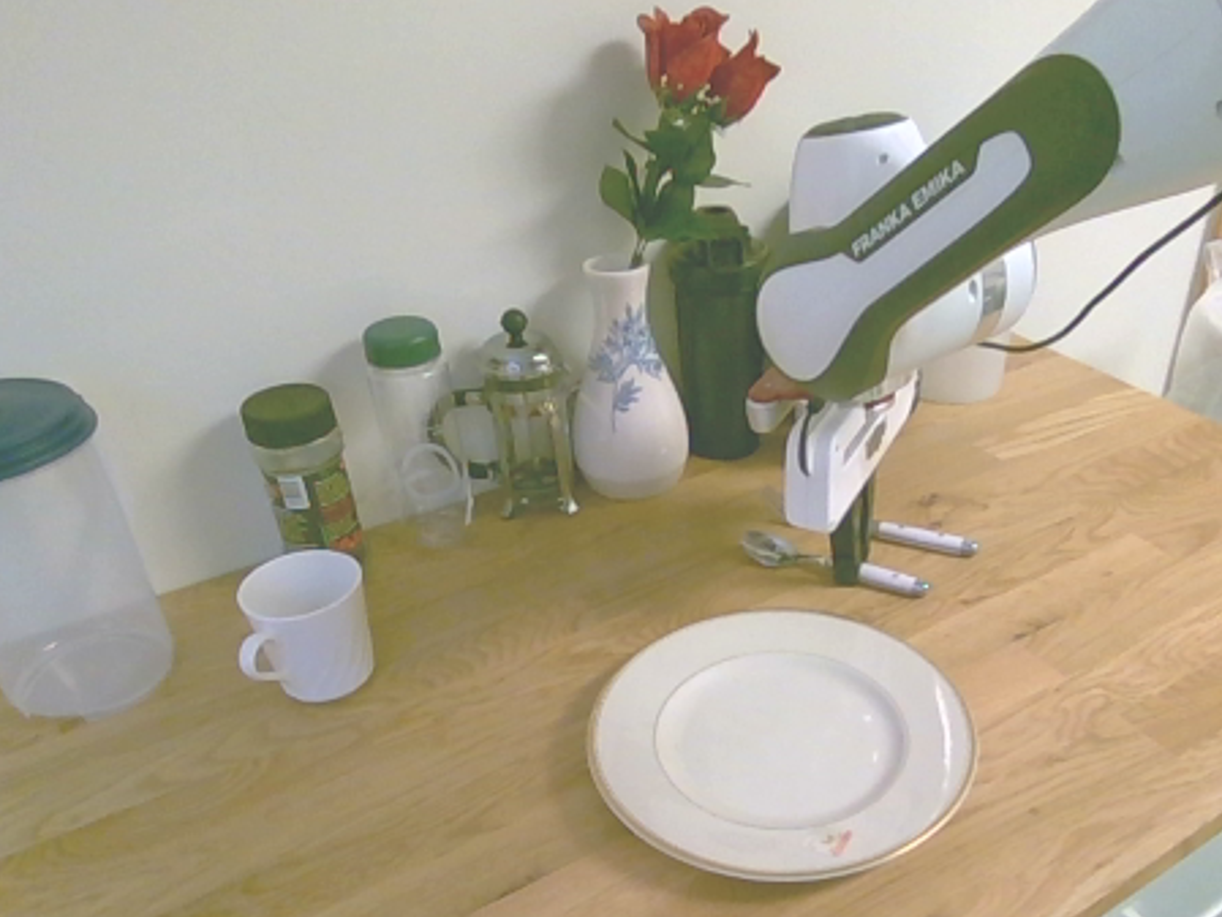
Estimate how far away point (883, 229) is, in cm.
53.8
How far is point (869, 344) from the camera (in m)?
0.580
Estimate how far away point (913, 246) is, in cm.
53.0
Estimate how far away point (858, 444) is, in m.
0.775
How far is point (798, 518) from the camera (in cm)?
75.2
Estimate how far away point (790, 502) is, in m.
0.748
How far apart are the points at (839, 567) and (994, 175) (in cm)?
42.3
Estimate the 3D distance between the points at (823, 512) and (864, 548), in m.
0.142
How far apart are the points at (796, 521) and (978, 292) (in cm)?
20.5
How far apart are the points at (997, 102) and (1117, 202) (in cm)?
7.0
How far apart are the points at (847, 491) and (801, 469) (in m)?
0.058
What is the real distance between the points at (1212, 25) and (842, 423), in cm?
34.8
